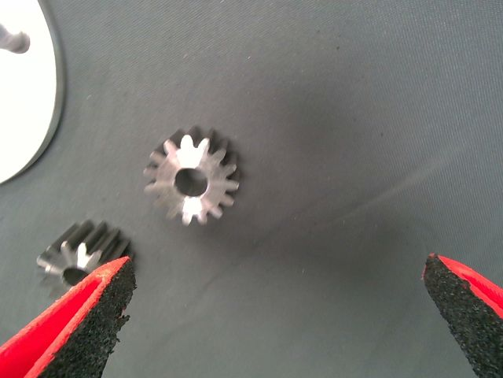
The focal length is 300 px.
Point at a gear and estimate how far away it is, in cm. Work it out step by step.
Location: (191, 184)
Edge pixels: (163, 147), (222, 210)
Span in the image = sqrt((222 - 163)**2 + (210 - 147)**2) = 86 px
Actual span ~ 3.8 cm
Depth = focal length * actual span / span in the image = 300 * 3.8 / 86 = 13.3 cm
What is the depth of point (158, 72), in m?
0.140
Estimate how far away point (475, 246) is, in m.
0.178
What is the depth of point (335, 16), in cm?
13.3
